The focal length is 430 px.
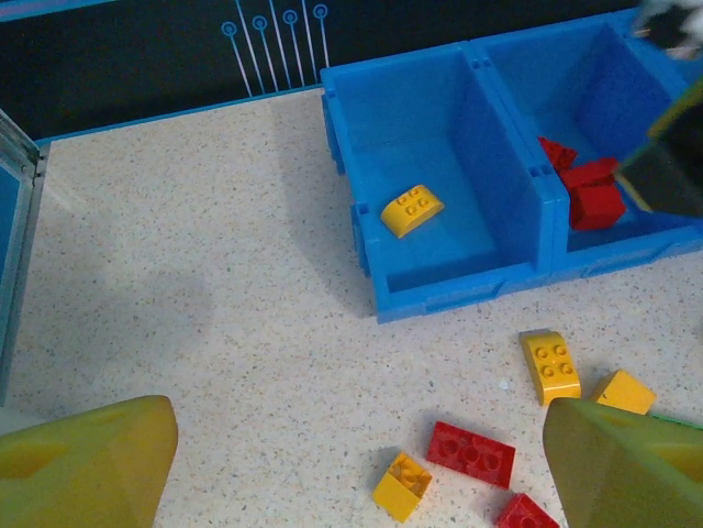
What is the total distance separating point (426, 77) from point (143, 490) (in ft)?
1.445

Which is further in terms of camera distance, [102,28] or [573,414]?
[102,28]

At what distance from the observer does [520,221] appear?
37.5 centimetres

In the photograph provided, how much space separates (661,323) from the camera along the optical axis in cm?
39.2

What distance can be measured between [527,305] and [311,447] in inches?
9.39

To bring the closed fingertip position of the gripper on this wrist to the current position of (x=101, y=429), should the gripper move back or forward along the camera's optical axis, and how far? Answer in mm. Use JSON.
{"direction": "back", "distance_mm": 19}

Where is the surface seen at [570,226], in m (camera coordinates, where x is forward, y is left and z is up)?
(0.443, -0.228, 0.039)

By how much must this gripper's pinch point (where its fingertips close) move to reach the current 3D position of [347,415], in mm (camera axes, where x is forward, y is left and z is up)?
(281, 5, -98)

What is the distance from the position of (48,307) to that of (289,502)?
1.048 ft

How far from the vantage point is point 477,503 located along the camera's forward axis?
335 mm

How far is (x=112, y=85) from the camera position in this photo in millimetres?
536

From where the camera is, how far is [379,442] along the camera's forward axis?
36.1cm

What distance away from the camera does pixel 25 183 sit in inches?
21.01

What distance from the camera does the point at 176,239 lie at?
1.548 ft

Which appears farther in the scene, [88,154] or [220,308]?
[88,154]

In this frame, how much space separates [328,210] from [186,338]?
198mm

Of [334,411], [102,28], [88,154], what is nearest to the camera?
[334,411]

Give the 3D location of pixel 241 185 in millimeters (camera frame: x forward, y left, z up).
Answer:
(500, 129, 91)

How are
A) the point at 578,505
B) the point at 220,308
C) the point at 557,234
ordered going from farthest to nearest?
the point at 220,308 → the point at 557,234 → the point at 578,505

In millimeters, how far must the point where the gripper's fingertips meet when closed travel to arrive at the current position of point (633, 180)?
269

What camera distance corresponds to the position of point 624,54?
0.413 m

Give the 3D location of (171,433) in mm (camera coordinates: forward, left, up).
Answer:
(93, 40, -37)

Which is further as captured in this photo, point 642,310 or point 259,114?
point 259,114

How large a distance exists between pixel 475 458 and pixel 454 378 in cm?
6.9

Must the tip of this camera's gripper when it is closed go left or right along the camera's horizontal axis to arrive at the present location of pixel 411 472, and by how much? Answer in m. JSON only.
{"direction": "right", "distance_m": 0.047}

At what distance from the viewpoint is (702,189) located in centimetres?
24.4

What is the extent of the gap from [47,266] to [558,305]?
537 mm
